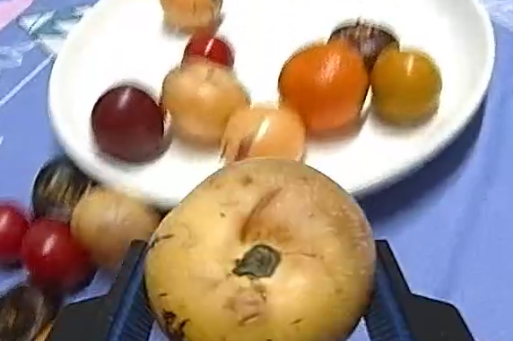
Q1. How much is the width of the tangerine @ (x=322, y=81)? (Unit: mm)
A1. 41

